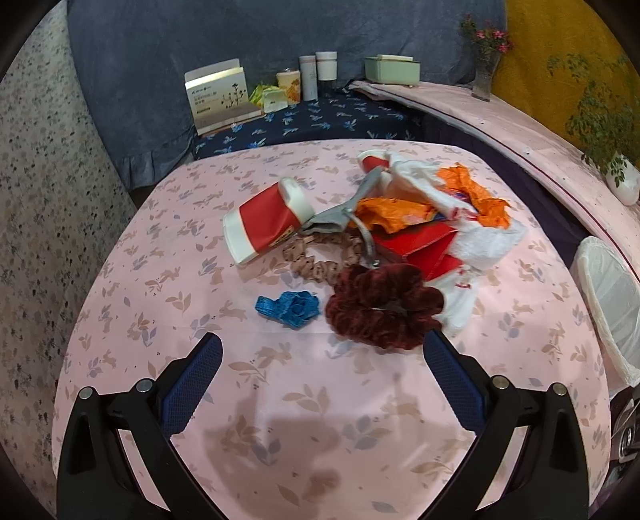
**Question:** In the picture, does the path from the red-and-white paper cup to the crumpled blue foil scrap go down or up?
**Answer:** Down.

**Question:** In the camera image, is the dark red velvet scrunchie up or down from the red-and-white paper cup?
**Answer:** Down.

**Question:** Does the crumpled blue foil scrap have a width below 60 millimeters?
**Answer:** Yes.

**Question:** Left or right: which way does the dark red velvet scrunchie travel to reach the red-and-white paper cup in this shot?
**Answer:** Left.

